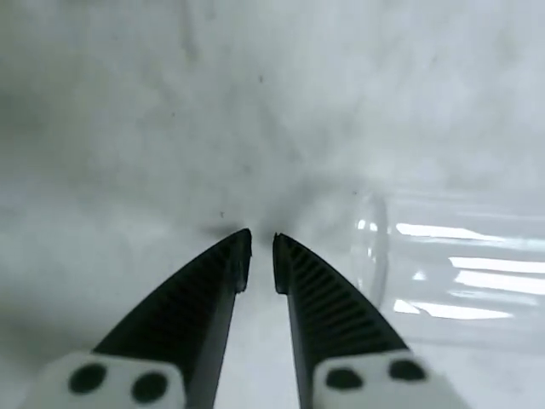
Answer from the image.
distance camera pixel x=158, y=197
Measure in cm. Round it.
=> 14
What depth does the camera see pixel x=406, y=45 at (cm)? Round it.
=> 12
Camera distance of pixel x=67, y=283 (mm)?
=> 161
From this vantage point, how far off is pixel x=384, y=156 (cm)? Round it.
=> 13
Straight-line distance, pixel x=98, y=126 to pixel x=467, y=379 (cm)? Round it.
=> 18
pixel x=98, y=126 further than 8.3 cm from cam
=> Yes
